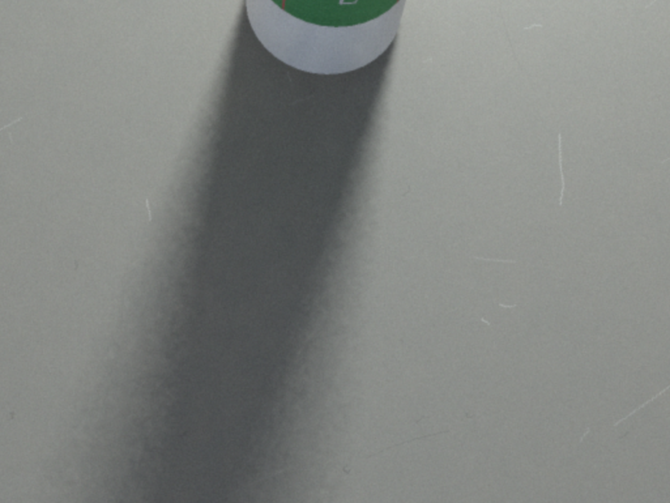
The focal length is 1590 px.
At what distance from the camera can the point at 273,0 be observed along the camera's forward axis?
56.3 centimetres

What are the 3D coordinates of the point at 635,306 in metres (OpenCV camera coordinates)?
(0.111, 0.020, 0.582)

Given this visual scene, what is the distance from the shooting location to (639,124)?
23.85 inches

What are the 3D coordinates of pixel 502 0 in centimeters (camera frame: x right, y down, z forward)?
(6.5, -9.8, 61.8)

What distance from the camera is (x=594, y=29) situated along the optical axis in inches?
24.29

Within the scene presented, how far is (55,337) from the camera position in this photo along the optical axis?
56.1cm

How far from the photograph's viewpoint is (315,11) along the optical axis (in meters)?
0.55

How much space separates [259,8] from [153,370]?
0.14 metres

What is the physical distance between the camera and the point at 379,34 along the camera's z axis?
0.58 m

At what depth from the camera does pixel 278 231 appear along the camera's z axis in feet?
1.90

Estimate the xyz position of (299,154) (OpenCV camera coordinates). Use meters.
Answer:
(-0.013, -0.036, 0.590)

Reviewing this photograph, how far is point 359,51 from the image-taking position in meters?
0.59

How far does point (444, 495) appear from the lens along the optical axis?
55.4cm
